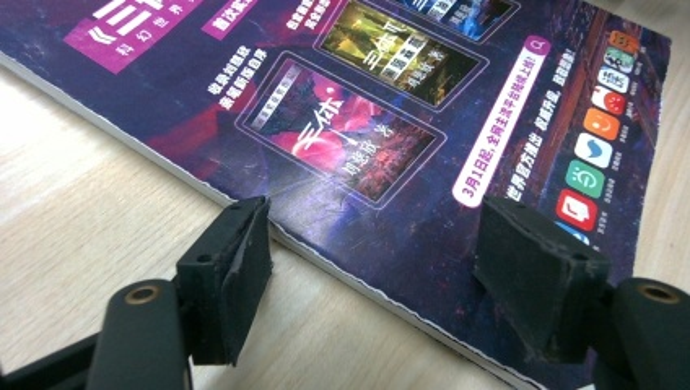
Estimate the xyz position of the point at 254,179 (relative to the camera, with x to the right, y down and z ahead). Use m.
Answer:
(-0.025, -0.004, 0.098)

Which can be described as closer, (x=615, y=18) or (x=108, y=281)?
(x=108, y=281)

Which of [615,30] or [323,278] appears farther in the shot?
[615,30]

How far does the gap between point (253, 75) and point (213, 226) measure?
62 mm

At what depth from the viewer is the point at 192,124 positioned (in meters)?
0.104

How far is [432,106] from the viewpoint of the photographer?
120 mm

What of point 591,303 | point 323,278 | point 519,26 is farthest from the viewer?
point 519,26

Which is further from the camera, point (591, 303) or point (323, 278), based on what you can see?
point (323, 278)

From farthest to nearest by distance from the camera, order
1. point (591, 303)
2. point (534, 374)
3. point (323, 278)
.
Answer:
1. point (323, 278)
2. point (534, 374)
3. point (591, 303)

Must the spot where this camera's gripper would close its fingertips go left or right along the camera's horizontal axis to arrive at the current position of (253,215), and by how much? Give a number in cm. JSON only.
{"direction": "left", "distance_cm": 3.1}

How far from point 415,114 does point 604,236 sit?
68 millimetres

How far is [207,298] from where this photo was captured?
0.061 m

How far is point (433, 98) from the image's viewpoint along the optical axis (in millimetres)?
122

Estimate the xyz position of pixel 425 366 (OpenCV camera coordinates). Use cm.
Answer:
(2.2, 4.8, 9.8)

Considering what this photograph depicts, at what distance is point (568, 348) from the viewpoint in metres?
0.066

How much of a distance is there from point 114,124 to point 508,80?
0.140 meters

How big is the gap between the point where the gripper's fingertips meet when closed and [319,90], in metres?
0.046

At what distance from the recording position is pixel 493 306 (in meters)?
0.090

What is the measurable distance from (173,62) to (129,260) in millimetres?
64

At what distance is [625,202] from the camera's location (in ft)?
0.382

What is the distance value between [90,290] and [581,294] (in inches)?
4.67

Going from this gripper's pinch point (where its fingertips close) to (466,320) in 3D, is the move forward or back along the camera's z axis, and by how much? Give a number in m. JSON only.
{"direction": "back", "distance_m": 0.025}

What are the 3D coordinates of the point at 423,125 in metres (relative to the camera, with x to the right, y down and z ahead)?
(0.026, -0.023, 0.115)

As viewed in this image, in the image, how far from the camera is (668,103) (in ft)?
0.524

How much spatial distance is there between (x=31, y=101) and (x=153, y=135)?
57 millimetres

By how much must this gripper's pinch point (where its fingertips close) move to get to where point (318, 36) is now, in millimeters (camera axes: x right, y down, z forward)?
(-20, -67, 18)

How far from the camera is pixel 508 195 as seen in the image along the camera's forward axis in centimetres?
10.5
